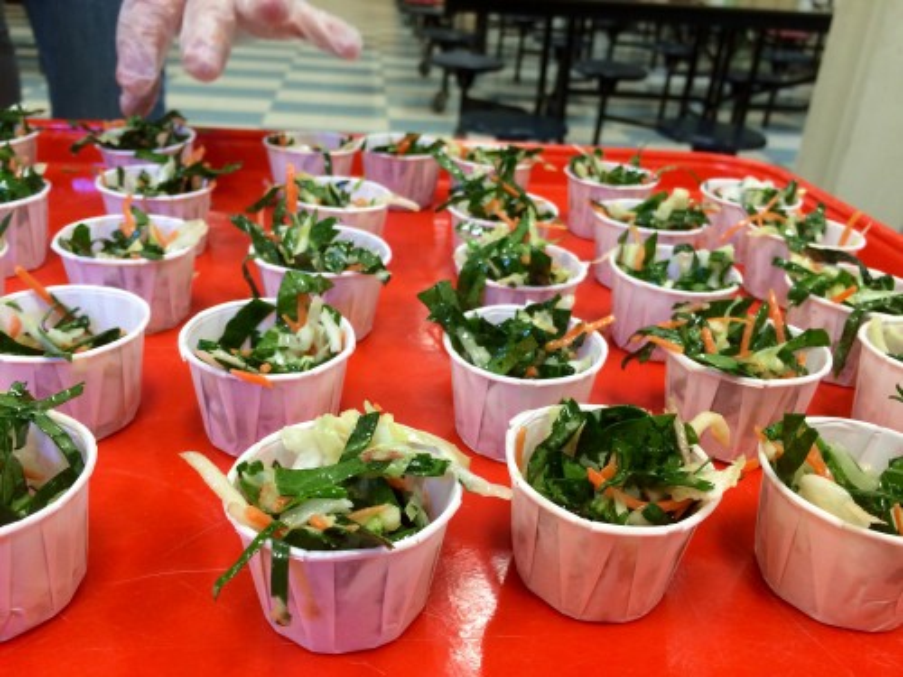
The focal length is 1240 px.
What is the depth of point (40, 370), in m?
0.412
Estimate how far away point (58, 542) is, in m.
0.342
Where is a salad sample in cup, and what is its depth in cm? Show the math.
Location: (342, 524)
Edges: (215, 593), (457, 452)
Span in pixels = √((457 - 215)² + (593 - 452)²) = 280 px
Real span ≈ 7.7 cm
Distance = focal length × real span / span in pixels = 1240 × 7.7 / 280 = 34.1 cm
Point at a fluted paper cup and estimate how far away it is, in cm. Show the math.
Location: (353, 576)
Edges: (259, 596), (437, 556)
Span in pixels = √((437 - 259)² + (596 - 556)²) = 182 px
Real span ≈ 5.0 cm
Distance = focal length × real span / span in pixels = 1240 × 5.0 / 182 = 34.1 cm
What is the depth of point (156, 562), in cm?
37.7
